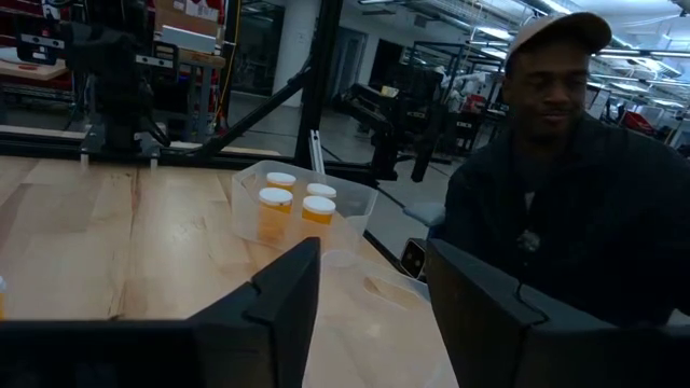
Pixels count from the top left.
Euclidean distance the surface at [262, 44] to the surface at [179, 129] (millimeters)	2208
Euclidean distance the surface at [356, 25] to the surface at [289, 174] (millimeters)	4632
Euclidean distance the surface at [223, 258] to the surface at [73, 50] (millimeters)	315
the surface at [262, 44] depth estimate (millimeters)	4665
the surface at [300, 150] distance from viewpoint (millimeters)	781
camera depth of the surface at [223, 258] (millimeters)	432
